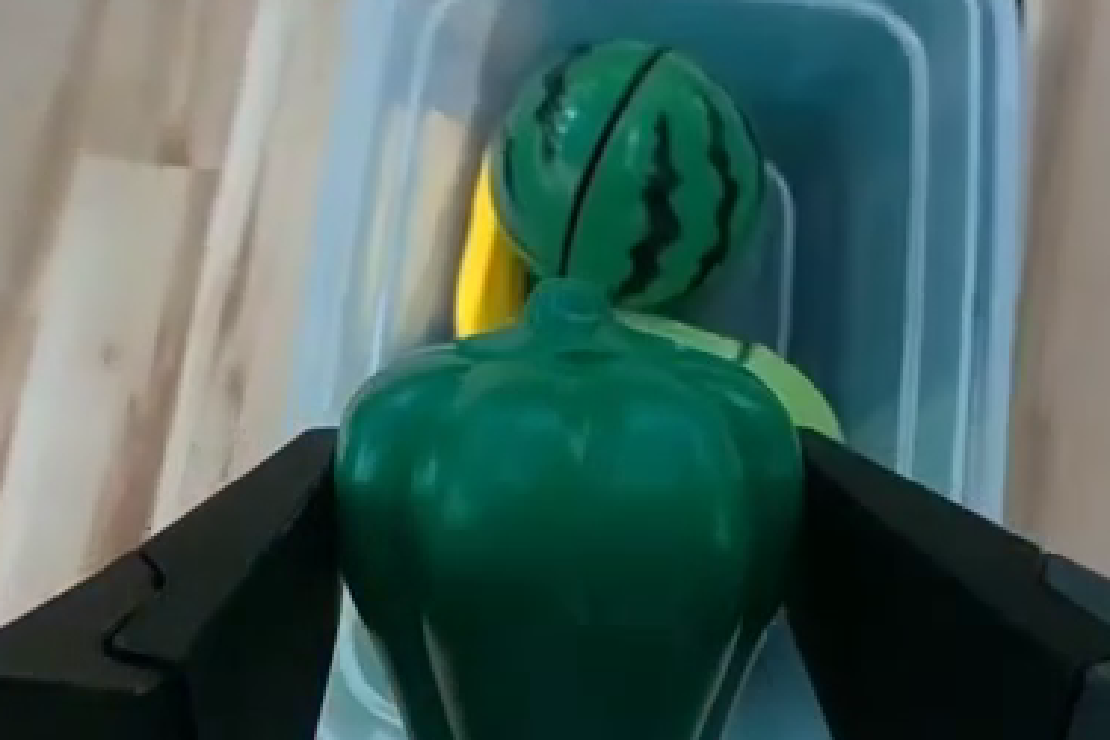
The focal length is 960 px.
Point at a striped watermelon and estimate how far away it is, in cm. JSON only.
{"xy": [631, 173], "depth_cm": 19.6}
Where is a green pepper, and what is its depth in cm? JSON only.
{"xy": [555, 557], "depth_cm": 8.3}
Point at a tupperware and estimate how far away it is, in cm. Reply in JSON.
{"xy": [957, 125], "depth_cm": 17.9}
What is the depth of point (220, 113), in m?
0.28
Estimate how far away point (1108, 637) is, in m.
0.06
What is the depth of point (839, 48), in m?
0.21
